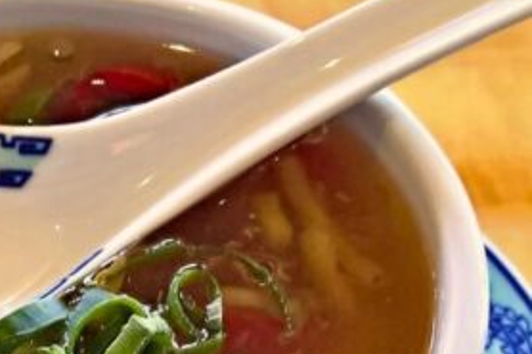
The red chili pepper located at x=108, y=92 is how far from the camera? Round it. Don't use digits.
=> Thirty-one centimetres
